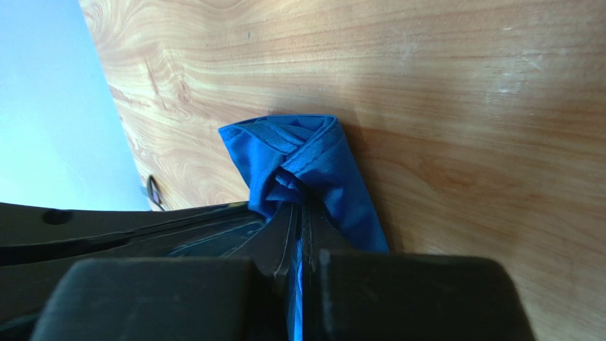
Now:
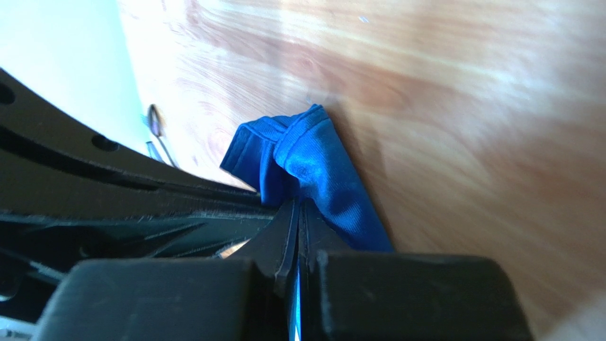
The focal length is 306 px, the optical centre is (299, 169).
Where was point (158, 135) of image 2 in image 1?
[159, 203]
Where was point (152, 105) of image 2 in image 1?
[151, 176]
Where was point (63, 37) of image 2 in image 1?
[62, 128]
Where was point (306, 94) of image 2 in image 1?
hidden
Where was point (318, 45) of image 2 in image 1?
[292, 110]
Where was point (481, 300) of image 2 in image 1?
on the gripper
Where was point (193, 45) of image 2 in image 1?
[187, 120]
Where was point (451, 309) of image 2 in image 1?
on the gripper
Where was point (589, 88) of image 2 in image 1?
[473, 122]
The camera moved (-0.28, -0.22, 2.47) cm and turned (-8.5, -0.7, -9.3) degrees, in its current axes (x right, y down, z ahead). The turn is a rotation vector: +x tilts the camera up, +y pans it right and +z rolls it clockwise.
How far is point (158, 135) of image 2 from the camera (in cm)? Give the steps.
In image 1: (159, 203)
Lens distortion: small
Without the rotation = (159, 203) rotated by (8.5, 0.7, 9.3) degrees = (164, 135)
Parallax in x = 164 − 158 = 6 px, too small to triangulate
Depth ≈ 51.7 cm
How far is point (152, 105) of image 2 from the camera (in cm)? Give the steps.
In image 1: (151, 176)
Lens distortion: small
Without the rotation = (151, 176) rotated by (8.5, 0.7, 9.3) degrees = (158, 107)
Parallax in x = 158 − 152 = 6 px, too small to triangulate
Depth ≈ 49.5 cm
